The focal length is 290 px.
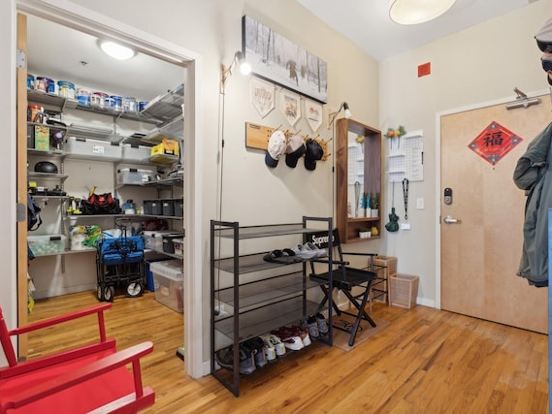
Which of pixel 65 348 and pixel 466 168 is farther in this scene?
pixel 466 168

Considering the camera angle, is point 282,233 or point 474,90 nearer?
point 282,233

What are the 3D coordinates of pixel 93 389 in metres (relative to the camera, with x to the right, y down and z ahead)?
(-0.69, 0.69, 1.07)

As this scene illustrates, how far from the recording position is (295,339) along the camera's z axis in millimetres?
2122

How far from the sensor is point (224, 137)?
81.7 inches

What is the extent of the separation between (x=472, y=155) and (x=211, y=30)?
2.76 metres

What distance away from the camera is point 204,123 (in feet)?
6.41

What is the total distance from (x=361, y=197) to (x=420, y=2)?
6.97 ft

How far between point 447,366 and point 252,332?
56.0 inches

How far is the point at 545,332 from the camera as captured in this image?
8.49 ft

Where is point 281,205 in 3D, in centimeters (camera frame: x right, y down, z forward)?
(5, -2, 249)

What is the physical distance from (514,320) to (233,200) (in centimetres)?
287

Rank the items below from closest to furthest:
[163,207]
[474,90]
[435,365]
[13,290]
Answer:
1. [13,290]
2. [435,365]
3. [474,90]
4. [163,207]

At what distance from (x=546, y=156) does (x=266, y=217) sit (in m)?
1.71

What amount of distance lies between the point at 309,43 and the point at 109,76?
2525 mm

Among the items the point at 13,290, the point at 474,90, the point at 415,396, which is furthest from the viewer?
the point at 474,90

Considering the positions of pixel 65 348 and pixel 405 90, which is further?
pixel 405 90

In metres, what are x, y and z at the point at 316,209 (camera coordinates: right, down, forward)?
(0.40, 0.03, 2.82)

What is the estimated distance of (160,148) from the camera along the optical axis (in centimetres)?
372

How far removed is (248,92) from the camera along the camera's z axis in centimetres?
223

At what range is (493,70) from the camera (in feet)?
9.49

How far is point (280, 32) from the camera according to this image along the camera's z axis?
2477mm

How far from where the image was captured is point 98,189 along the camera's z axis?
4.02 metres
